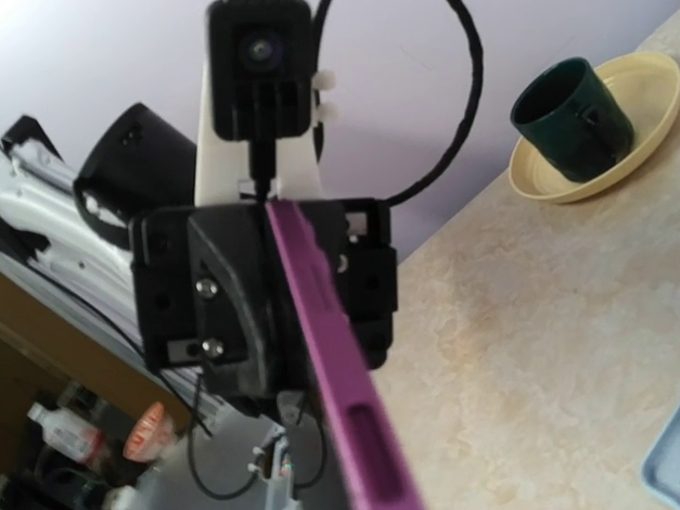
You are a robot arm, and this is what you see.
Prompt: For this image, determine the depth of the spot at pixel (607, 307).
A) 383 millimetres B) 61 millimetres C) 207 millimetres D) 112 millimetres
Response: A

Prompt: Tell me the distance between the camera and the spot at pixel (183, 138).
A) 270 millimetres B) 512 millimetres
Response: A

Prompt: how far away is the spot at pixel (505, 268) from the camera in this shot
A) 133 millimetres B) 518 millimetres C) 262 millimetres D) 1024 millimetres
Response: B

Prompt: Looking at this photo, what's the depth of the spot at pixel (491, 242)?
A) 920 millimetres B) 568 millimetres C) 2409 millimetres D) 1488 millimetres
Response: B

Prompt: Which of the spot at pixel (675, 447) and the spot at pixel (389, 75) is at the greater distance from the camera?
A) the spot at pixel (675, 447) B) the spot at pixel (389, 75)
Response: B

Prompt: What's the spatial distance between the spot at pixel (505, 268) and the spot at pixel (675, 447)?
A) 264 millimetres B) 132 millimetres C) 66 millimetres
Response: A

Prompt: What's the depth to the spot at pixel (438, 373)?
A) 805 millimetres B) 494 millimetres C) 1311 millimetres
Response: B

